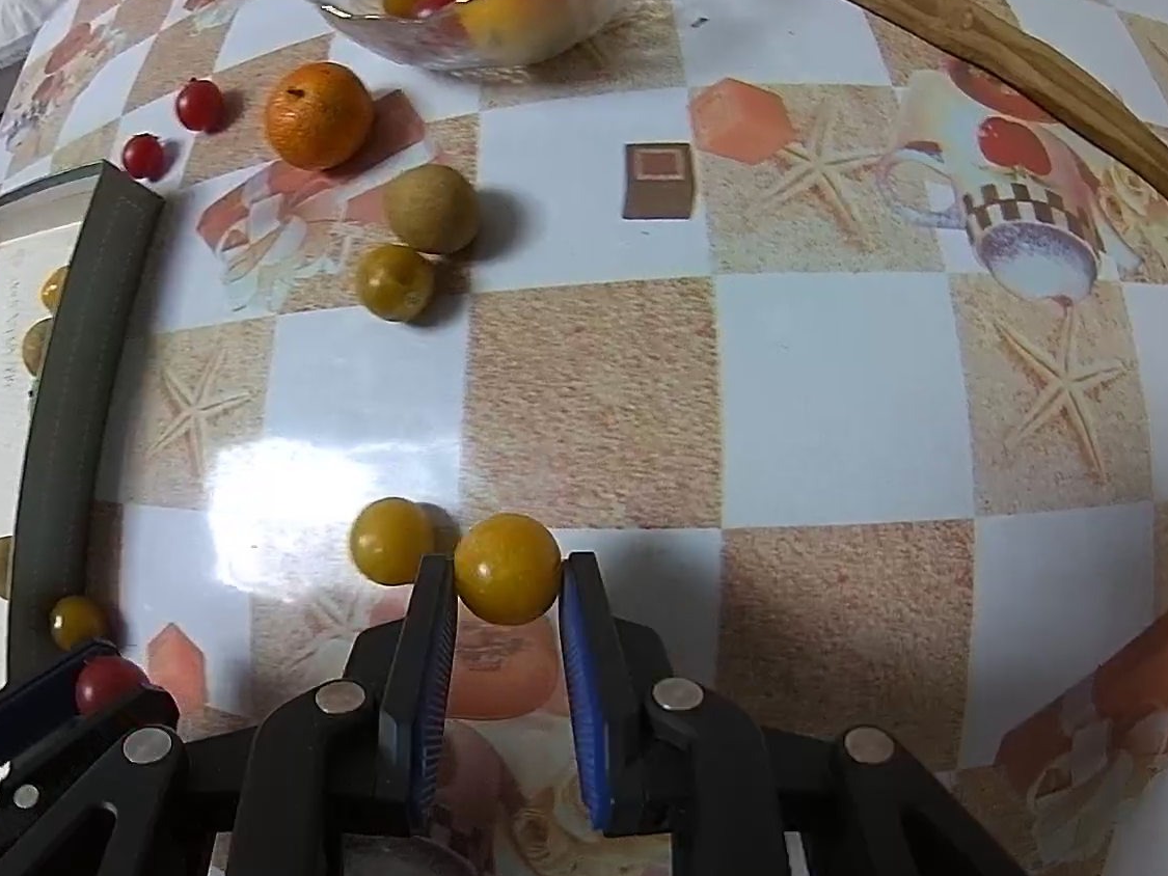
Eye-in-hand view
Input: In which direction, rightward or leftward from the camera, would a sideways sweep of the yellow fruit @ (510,556) bring it into contact with the orange @ (320,111)?
Output: leftward
Input: Which direction, right or left from the camera's perspective, does the yellow fruit @ (510,556) travel if someone pushes it directly toward the orange @ (320,111)?
Output: left
Input: Trimming the picture strip by strip from its top, does the orange @ (320,111) survive longer than the yellow fruit @ (510,556)?
Output: no
